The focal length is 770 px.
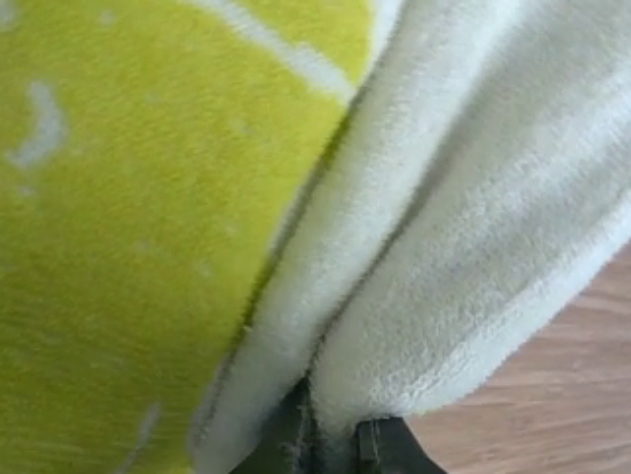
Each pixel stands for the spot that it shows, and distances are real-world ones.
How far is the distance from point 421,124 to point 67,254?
0.203ft

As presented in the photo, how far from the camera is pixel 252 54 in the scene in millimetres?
121

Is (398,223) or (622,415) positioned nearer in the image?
(398,223)

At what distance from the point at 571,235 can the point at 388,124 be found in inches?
1.45

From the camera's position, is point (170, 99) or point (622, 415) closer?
point (170, 99)

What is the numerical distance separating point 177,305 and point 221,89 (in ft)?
0.114

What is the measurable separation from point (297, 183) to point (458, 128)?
30 mm

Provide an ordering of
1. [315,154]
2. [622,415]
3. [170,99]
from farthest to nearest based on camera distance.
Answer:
[622,415]
[315,154]
[170,99]

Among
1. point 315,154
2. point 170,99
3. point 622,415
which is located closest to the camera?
point 170,99

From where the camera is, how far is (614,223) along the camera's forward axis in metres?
0.132

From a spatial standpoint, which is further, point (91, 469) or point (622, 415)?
point (622, 415)

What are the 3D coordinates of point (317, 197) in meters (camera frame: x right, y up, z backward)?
(0.000, 0.007, -0.137)

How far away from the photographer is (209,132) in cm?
12.0

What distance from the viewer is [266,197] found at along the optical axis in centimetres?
13.2

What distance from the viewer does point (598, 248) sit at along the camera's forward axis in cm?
13.2

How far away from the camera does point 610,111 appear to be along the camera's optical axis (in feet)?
0.427

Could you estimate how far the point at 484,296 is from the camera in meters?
0.132

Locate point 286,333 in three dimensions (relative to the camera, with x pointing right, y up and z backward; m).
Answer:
(-0.005, -0.017, -0.137)

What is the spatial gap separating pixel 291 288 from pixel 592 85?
62 millimetres

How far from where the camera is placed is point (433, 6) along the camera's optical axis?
13.2 centimetres

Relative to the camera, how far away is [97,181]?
0.110 m

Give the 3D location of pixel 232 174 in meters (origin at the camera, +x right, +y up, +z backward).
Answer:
(-0.013, 0.010, -0.126)

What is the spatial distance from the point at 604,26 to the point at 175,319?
3.38 inches
